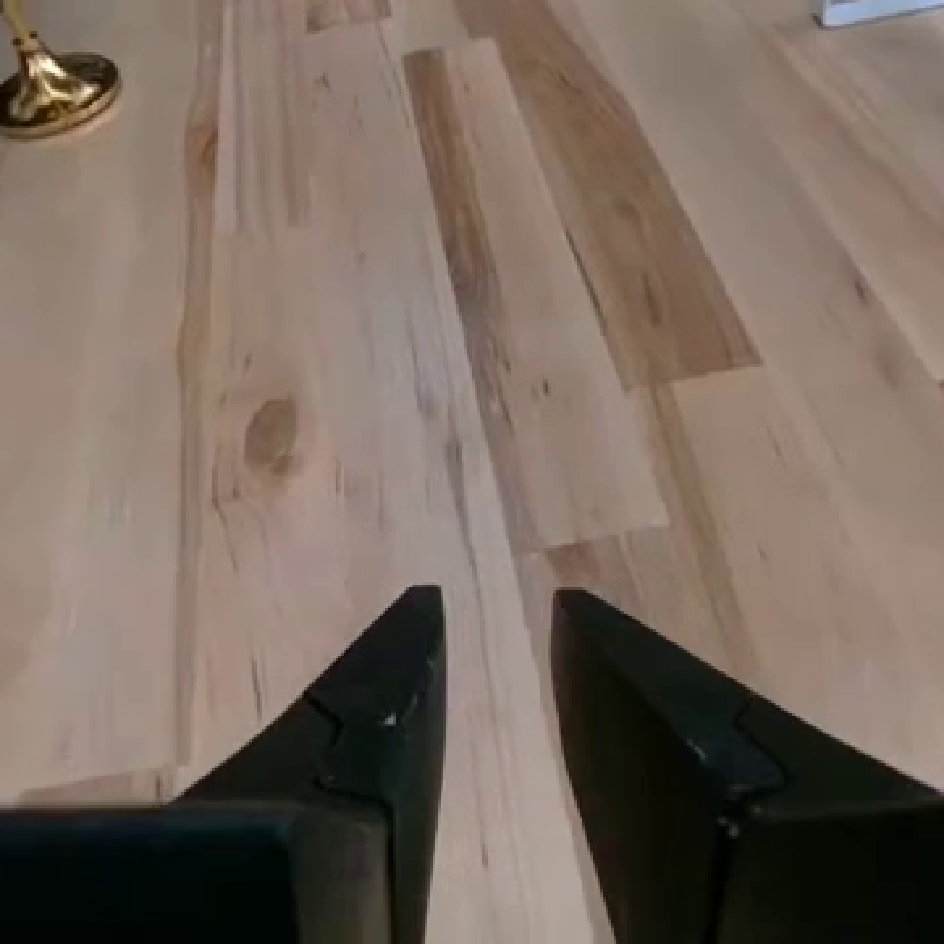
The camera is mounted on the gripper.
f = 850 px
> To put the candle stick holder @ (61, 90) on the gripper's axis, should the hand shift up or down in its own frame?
up
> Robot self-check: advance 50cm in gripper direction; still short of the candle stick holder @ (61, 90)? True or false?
false
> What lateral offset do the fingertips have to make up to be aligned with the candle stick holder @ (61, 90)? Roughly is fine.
left: 19cm
